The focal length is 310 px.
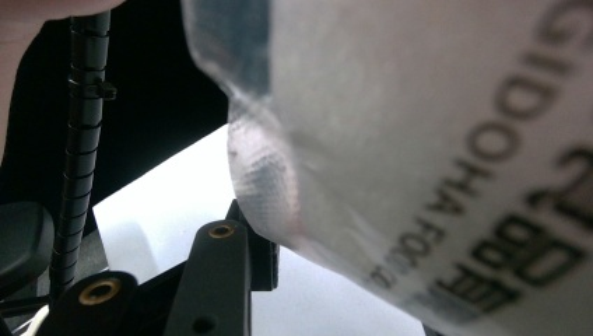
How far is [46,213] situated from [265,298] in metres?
0.182

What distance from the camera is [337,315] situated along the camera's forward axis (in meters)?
0.201

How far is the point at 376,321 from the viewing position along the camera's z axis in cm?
19.3

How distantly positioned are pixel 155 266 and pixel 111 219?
0.323 feet

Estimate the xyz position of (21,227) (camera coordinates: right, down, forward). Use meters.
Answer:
(-0.196, 0.043, 0.216)

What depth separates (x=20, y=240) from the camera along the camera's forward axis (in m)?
0.206

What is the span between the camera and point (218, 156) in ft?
1.151

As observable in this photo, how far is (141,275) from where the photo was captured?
0.264 metres

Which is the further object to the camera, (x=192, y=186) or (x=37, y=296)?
(x=37, y=296)

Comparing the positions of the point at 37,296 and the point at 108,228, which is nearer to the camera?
the point at 108,228

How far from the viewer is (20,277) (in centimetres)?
19.3

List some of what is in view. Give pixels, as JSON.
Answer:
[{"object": "printed pouch", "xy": [420, 140]}]

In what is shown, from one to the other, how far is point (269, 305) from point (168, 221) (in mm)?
141

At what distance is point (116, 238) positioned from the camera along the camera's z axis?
301 millimetres

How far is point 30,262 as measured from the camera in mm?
197

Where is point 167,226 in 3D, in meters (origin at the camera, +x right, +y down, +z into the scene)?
(-0.125, 0.057, 0.295)

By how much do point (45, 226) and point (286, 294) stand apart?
0.184 meters

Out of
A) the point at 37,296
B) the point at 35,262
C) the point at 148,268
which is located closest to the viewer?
the point at 35,262
